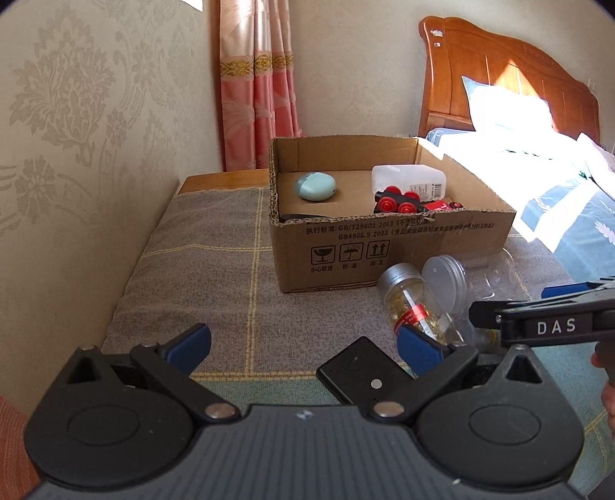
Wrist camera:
[request] Which is further off, the mint case or the red-wheeled toy train?
a) the mint case
b) the red-wheeled toy train
[reply] a
[request] Determine the physical width of the mint case.
a) 9 centimeters
b) 15 centimeters
c) 5 centimeters
[reply] c
[request] Is it the silver cap or the white bottle that's closer to the camera?
a) the silver cap
b) the white bottle
[reply] a
[request] Identify whichever of the pink curtain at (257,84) and the cardboard box lies farther from the camera.
a) the pink curtain
b) the cardboard box
[reply] a
